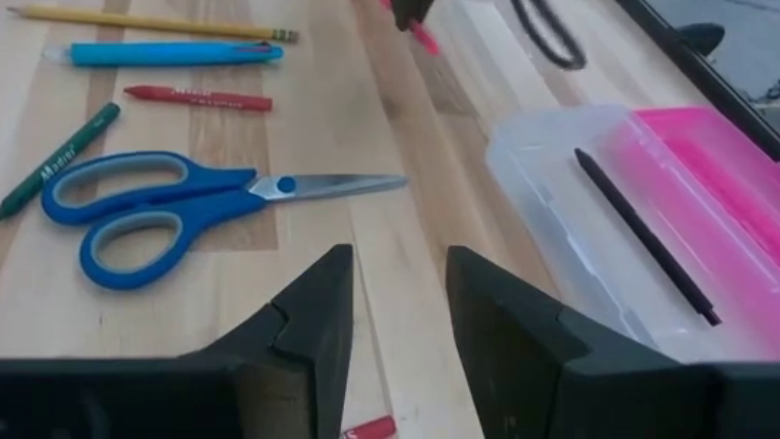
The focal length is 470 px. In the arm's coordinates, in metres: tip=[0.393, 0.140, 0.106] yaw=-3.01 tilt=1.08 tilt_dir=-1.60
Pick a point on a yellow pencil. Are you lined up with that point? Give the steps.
Yellow pencil: pixel (153, 25)
Going straight down, the gripper lands at: (300, 403)
Error right in the image ~ -0.123 m
Error up in the image ~ 0.238 m
Image right, in the arm's axes = (cos(yaw), sin(yaw)) = (cos(-3.01), sin(-3.01)) = (-0.991, -0.131)
Image up, in the arm's axes = (-sin(yaw), cos(yaw)) = (0.131, -0.991)
Move = error right * image right + error up * image up = -0.123 * (-0.991, -0.131) + 0.238 * (0.131, -0.991) = (0.153, -0.220) m
Goal = tip + move = (0.393, 0.140) + (0.153, -0.220) = (0.546, -0.080) m
Distance to move = sqrt(0.153**2 + (-0.220)**2) = 0.268 m
Lined up (within 0.02 m)? 0.268 >= 0.02, so no
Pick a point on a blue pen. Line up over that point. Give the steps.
Blue pen: pixel (168, 52)
Going straight down, the gripper lands at: (300, 403)
Error right in the image ~ -0.104 m
Error up in the image ~ 0.202 m
Image right, in the arm's axes = (cos(yaw), sin(yaw)) = (cos(-3.01), sin(-3.01)) = (-0.991, -0.131)
Image up, in the arm's axes = (-sin(yaw), cos(yaw)) = (0.131, -0.991)
Move = error right * image right + error up * image up = -0.104 * (-0.991, -0.131) + 0.202 * (0.131, -0.991) = (0.130, -0.187) m
Goal = tip + move = (0.393, 0.140) + (0.130, -0.187) = (0.523, -0.047) m
Distance to move = sqrt(0.130**2 + (-0.187)**2) = 0.228 m
Lined up already (within 0.02 m)? 0.228 >= 0.02, so no
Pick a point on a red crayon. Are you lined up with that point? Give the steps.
Red crayon: pixel (201, 98)
Going straight down, the gripper lands at: (300, 403)
Error right in the image ~ -0.077 m
Error up in the image ~ 0.173 m
Image right, in the arm's axes = (cos(yaw), sin(yaw)) = (cos(-3.01), sin(-3.01)) = (-0.991, -0.131)
Image up, in the arm's axes = (-sin(yaw), cos(yaw)) = (0.131, -0.991)
Move = error right * image right + error up * image up = -0.077 * (-0.991, -0.131) + 0.173 * (0.131, -0.991) = (0.099, -0.161) m
Goal = tip + move = (0.393, 0.140) + (0.099, -0.161) = (0.492, -0.021) m
Distance to move = sqrt(0.099**2 + (-0.161)**2) = 0.189 m
Lined up (within 0.02 m)? 0.189 >= 0.02, so no
